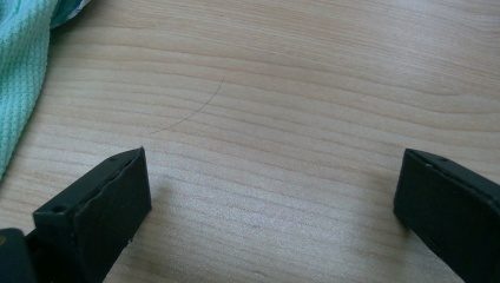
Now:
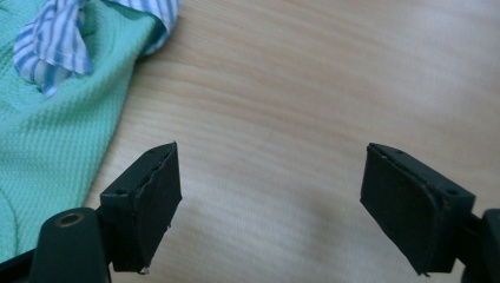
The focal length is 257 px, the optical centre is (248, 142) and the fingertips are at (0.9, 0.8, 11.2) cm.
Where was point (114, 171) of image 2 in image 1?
[36, 151]
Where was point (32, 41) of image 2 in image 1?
out of view
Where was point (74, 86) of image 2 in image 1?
out of view
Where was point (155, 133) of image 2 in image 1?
[84, 104]
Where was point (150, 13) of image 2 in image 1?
out of view
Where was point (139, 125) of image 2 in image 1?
[66, 98]
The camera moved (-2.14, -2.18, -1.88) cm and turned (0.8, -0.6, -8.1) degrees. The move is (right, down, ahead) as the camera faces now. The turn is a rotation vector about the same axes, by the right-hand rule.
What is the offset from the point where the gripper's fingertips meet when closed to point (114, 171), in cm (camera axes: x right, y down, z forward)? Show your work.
Same point in image 1: (36, 151)
Lens distortion: small
Corrected for the turn = (36, 151) rotated by (-0.8, 0.6, 8.1) degrees = (41, 125)
Parallax in x = 41 − 114 = -73 px
Pixels from centre = 41 − 248 = -207 px
Depth = (focal length × move right − pixels from centre × move ahead) ÷ parallax = (257 × (-2.14) − (-207) × (-1.88)) ÷ (-73) = (-549.98 − 389.16) ÷ (-73) = -939.14 ÷ (-73) = 12.9 cm
Right of the camera = (x − centre x) × depth ÷ focal length = (114 − 248) × 12.9 ÷ 257 = -6.7 cm
Down from the camera = (y − centre y) × depth ÷ focal length = (171 − 142) × 12.9 ÷ 257 = 1.5 cm
From the fingertips = (right, down, depth) − fingertips = (-6.7, 1.5, 12.9) − (0.9, 0.8, 11.2) = (-7.6, 0.7, 1.7) cm
If I closed now, would that point be between the fingertips? no
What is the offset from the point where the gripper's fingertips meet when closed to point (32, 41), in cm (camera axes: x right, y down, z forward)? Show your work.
Same point in image 1: out of view, so can't triangulate
Estimated depth ≈ 14.0 cm
Right of the camera = (x − centre x) × depth ÷ focal length = (32 − 248) × 14.0 ÷ 257 = -11.8 cm
Down from the camera = (y − centre y) × depth ÷ focal length = (41 − 142) × 14.0 ÷ 257 = -5.5 cm
From the fingertips = (right, down, depth) − fingertips = (-11.8, -5.5, 14.0) − (0.9, 0.8, 11.2) = (-12.7, -6.3, 2.8) cm
If I closed now, would that point be between the fingertips? no
